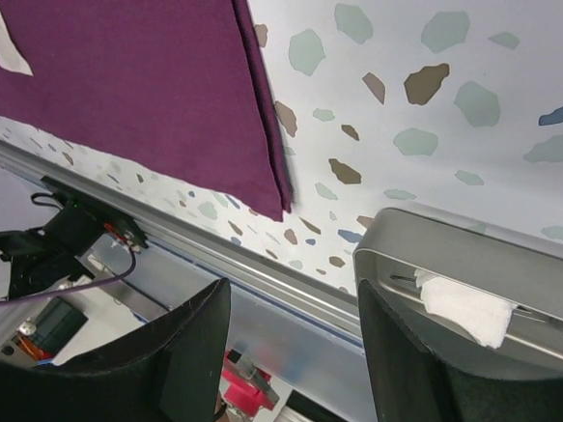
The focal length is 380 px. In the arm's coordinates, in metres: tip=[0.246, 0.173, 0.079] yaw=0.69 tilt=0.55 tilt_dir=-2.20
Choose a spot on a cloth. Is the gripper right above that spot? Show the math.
Cloth: pixel (157, 84)
Where the gripper would land: (373, 164)
Error right in the image ≈ -0.135 m
Error up in the image ≈ -0.004 m
Image right, in the arm's axes = (cos(yaw), sin(yaw)) = (cos(0.69), sin(0.69)) = (0.771, 0.637)
Image up, in the arm's axes = (-sin(yaw), cos(yaw)) = (-0.637, 0.771)
Move = error right * image right + error up * image up = -0.135 * (0.771, 0.637) + (-0.004) * (-0.637, 0.771) = (-0.102, -0.089) m
Goal = tip + move = (0.246, 0.173) + (-0.102, -0.089) = (0.144, 0.084) m
Length of the move = sqrt((-0.102)^2 + (-0.089)^2) = 0.135 m
Lined up (within 0.02 m)? 0.135 >= 0.02, so no
